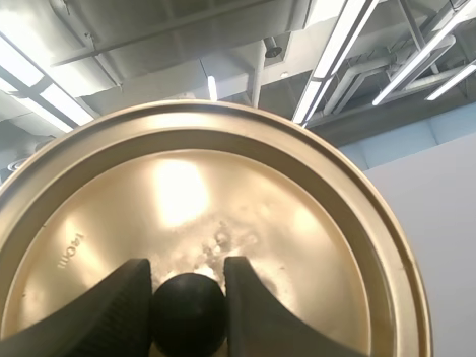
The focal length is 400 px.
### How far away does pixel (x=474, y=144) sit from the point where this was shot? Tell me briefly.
55 cm, roughly.

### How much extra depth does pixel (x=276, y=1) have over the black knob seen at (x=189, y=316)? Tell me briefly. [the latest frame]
Approximately 217 cm.

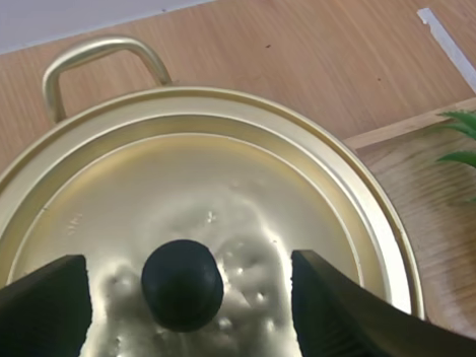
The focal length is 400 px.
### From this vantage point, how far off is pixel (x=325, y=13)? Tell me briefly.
Pixel (x=325, y=13) sits about 30 cm away.

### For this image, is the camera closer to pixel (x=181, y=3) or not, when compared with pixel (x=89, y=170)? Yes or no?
no

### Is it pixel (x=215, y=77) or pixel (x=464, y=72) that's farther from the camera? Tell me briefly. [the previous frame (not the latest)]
Pixel (x=464, y=72) is farther.

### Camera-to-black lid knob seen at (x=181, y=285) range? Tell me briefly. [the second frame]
Its depth is about 12 cm.

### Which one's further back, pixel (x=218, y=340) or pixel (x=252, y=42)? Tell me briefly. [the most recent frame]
Pixel (x=252, y=42) is the farther one.

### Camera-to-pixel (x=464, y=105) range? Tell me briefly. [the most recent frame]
Approximately 24 cm.

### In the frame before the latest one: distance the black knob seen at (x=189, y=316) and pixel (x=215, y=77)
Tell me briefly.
351 cm or so.

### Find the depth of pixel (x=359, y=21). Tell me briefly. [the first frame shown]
That's 246 cm.

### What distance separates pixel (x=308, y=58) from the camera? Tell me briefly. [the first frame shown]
It's roughly 374 cm from the lens.

